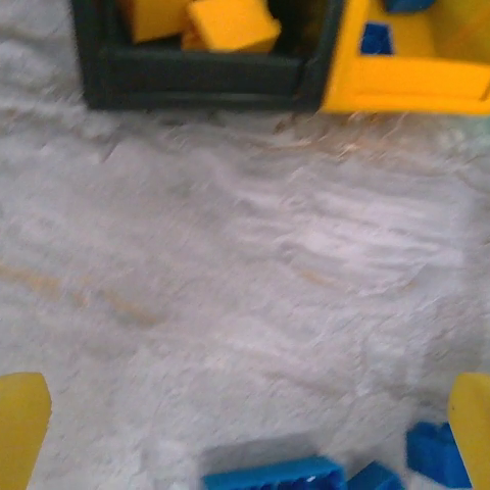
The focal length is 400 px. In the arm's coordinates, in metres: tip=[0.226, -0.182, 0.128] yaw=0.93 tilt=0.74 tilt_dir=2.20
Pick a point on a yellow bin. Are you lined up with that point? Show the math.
Yellow bin: at (432, 77)
Spot straight below the gripper: (188, 371)
Gap right in the picture: about 0.121 m
Gap up in the picture: about 0.157 m
Picture right, in the arm's axes = (cos(yaw), sin(yaw)) = (cos(0.93), sin(0.93)) = (0.598, 0.802)
Picture up, in the arm's axes = (-sin(yaw), cos(yaw)) = (-0.802, 0.598)
Move = gap right * picture right + gap up * picture up = 0.121 * (0.598, 0.802) + 0.157 * (-0.802, 0.598) = (-0.054, 0.191) m
New position = tip + move = (0.226, -0.182) + (-0.054, 0.191) = (0.172, 0.009) m
Distance to move = sqrt((-0.054)^2 + 0.191^2) = 0.198 m
Lined up (within 0.02 m)? 0.198 >= 0.02, so no
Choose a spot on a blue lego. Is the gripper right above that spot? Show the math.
Blue lego: at (432, 449)
Spot straight below the gripper: (188, 371)
Gap right in the picture: about 0.122 m
Gap up in the picture: about -0.038 m
Picture right, in the arm's axes = (cos(yaw), sin(yaw)) = (cos(0.93), sin(0.93)) = (0.598, 0.802)
Picture up, in the arm's axes = (-sin(yaw), cos(yaw)) = (-0.802, 0.598)
Move = gap right * picture right + gap up * picture up = 0.122 * (0.598, 0.802) + (-0.038) * (-0.802, 0.598) = (0.103, 0.075) m
New position = tip + move = (0.226, -0.182) + (0.103, 0.075) = (0.329, -0.107) m
Distance to move = sqrt(0.103^2 + 0.075^2) = 0.127 m
Lined up (within 0.02 m)? 0.127 >= 0.02, so no
